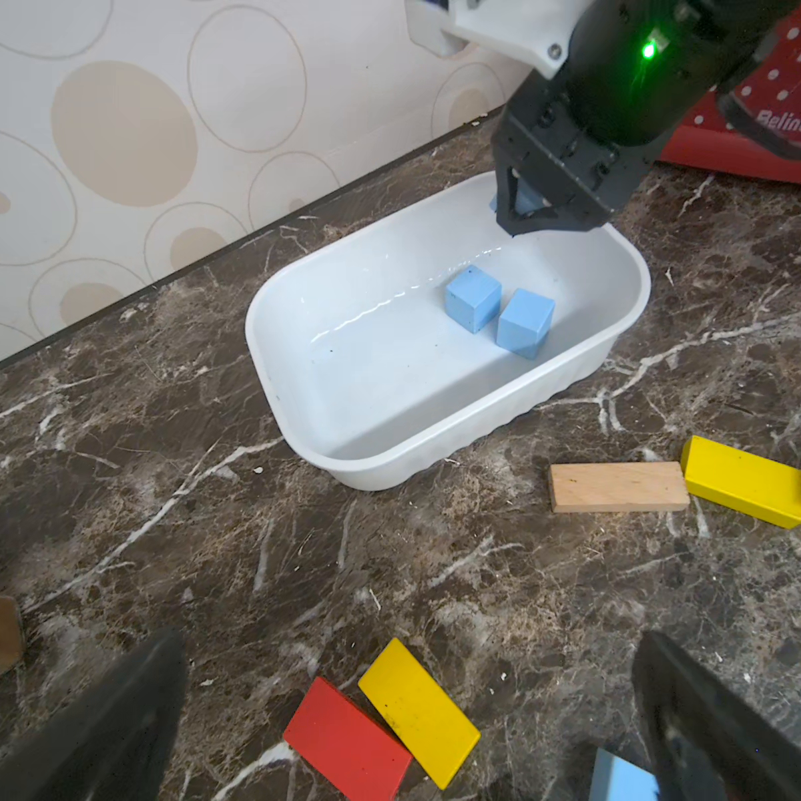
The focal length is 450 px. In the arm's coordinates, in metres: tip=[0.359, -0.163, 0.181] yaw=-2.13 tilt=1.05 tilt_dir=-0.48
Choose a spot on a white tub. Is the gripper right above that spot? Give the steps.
White tub: pixel (386, 388)
Where the gripper would land: (454, 685)
Error right in the picture ≈ -0.040 m
Error up in the picture ≈ 0.178 m
Picture right, in the arm's axes = (cos(yaw), sin(yaw)) = (cos(-2.13), sin(-2.13)) = (-0.531, -0.848)
Picture up, in the arm's axes = (-sin(yaw), cos(yaw)) = (0.848, -0.531)
Move = error right * picture right + error up * picture up = -0.040 * (-0.531, -0.848) + 0.178 * (0.848, -0.531) = (0.172, -0.061) m
New position = tip + move = (0.359, -0.163) + (0.172, -0.061) = (0.531, -0.224) m
Distance to move = sqrt(0.172^2 + (-0.061)^2) = 0.182 m
Lined up (within 0.02 m)? 0.182 >= 0.02, so no
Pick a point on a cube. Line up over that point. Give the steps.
Cube: pixel (528, 312)
Where the gripper would land: (454, 685)
Error right in the picture ≈ 0.065 m
Error up in the picture ≈ 0.208 m
Picture right, in the arm's axes = (cos(yaw), sin(yaw)) = (cos(-2.13), sin(-2.13)) = (-0.531, -0.848)
Picture up, in the arm's axes = (-sin(yaw), cos(yaw)) = (0.848, -0.531)
Move = error right * picture right + error up * picture up = 0.065 * (-0.531, -0.848) + 0.208 * (0.848, -0.531) = (0.142, -0.166) m
New position = tip + move = (0.359, -0.163) + (0.142, -0.166) = (0.501, -0.329) m
Distance to move = sqrt(0.142^2 + (-0.166)^2) = 0.218 m
Lined up before the move (within 0.02 m)? 0.218 >= 0.02, so no
